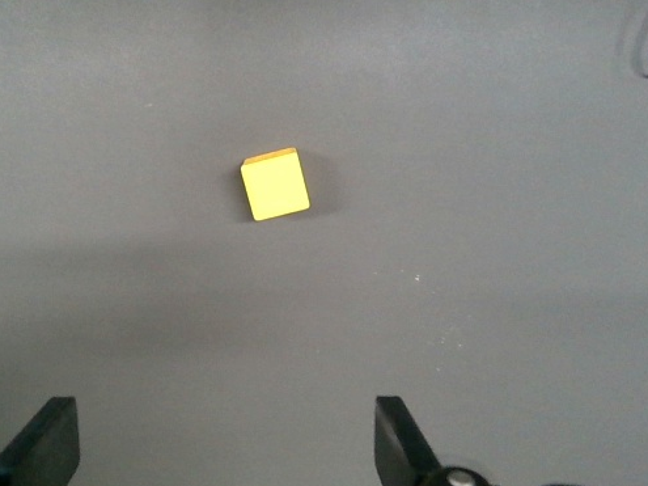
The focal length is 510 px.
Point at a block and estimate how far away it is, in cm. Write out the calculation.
Pixel: (274, 177)
Edges: (267, 153), (282, 215)
Size in the image = √((282 - 267)² + (215 - 153)²) = 64 px
Real size ≈ 5.6 cm
Distance = focal length × real size / size in the image = 510 × 5.6 / 64 = 44.6 cm
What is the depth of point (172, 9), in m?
0.453
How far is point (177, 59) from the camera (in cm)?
46.3
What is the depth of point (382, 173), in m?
0.479
